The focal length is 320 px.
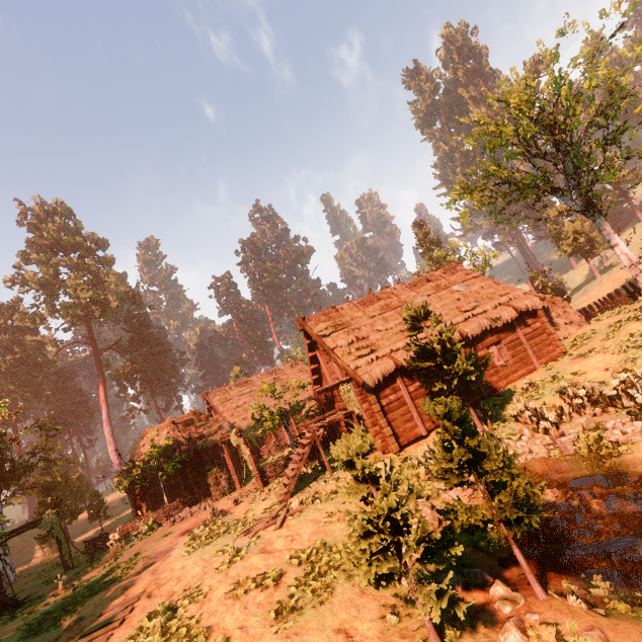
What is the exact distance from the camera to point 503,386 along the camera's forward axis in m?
16.7

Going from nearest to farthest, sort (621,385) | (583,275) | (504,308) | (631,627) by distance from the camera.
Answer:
(631,627) < (621,385) < (504,308) < (583,275)

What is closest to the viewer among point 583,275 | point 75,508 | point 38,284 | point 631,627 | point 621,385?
point 631,627

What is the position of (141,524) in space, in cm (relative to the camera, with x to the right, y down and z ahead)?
(-1114, 1263, 2010)

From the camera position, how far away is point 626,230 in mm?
58147

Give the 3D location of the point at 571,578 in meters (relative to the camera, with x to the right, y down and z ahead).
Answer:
(4.96, 5.10, 6.39)

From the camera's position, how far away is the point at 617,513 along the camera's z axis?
7.83 metres

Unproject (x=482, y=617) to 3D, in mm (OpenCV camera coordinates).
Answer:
(2813, 5160, 5628)

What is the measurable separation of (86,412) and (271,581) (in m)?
67.0

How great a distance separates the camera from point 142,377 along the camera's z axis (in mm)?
61411

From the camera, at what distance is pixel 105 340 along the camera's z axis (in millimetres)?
77336

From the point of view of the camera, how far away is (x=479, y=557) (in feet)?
24.5

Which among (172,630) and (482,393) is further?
(482,393)

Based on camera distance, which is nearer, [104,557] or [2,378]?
[104,557]

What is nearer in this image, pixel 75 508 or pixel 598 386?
pixel 598 386

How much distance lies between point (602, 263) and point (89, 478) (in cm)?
9730

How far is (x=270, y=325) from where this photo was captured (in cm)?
7751

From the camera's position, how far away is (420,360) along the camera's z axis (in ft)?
46.2

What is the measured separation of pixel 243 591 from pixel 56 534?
762 inches

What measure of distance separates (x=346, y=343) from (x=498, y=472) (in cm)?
1137

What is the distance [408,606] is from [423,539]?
2245 mm

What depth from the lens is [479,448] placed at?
6.28 m

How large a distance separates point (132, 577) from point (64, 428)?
61.7 metres
